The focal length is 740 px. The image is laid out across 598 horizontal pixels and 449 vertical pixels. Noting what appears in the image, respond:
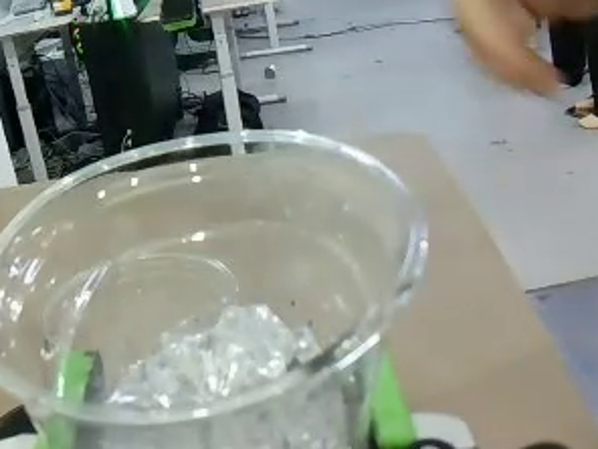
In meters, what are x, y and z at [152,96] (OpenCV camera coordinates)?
(-0.613, -0.542, 3.038)

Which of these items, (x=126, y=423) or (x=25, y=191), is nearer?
(x=126, y=423)

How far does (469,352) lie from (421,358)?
1.34 inches

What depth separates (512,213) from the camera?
2582 mm

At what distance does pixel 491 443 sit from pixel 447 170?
401mm

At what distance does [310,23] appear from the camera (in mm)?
5250

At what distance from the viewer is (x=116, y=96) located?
118.00 inches

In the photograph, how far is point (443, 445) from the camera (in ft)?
0.380

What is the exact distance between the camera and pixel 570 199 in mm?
2600

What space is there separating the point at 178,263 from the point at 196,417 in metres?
0.064

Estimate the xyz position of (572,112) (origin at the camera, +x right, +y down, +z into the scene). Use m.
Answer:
(1.301, -0.492, 3.289)

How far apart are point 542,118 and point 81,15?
2.124m

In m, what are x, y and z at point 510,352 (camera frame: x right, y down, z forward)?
(0.147, 0.089, 0.492)

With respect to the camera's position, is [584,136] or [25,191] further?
[584,136]

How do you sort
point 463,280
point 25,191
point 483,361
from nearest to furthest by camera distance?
1. point 483,361
2. point 463,280
3. point 25,191

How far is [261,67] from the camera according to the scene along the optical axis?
4560mm

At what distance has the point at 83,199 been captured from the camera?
0.505 feet

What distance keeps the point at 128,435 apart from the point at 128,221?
66 mm

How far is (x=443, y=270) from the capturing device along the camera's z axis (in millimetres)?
598

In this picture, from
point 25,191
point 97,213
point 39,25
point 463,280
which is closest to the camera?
point 97,213

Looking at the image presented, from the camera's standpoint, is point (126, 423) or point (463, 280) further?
point (463, 280)

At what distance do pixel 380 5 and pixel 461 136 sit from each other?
253.8cm

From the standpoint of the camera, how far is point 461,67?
13.476 feet
